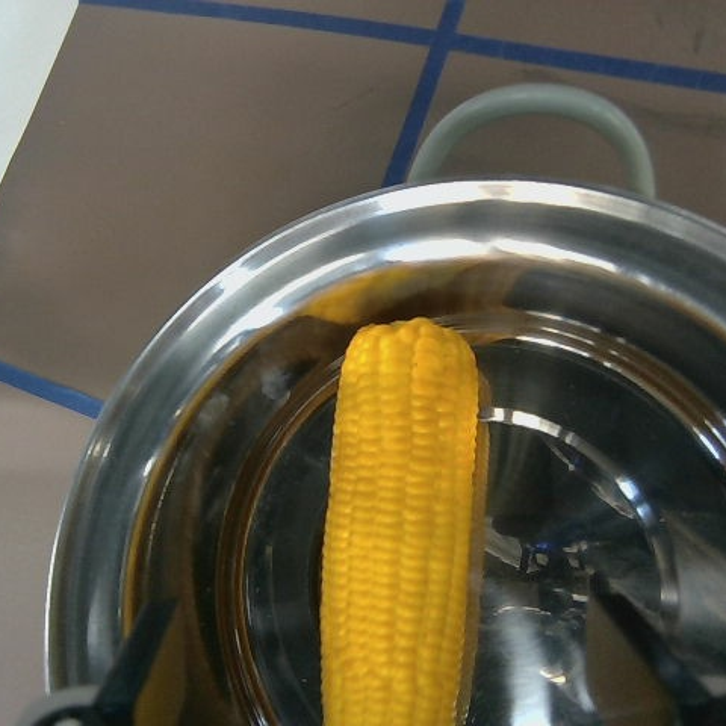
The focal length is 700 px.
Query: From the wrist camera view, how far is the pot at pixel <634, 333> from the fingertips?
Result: approx. 12.3 cm
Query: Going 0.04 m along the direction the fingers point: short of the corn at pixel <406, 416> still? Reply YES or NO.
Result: YES
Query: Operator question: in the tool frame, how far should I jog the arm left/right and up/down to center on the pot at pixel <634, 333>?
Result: 8.5 cm right, 6.1 cm up
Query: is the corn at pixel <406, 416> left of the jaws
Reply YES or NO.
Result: NO
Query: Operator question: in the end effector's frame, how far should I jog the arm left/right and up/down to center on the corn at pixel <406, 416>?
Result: 1.4 cm right, 3.3 cm up
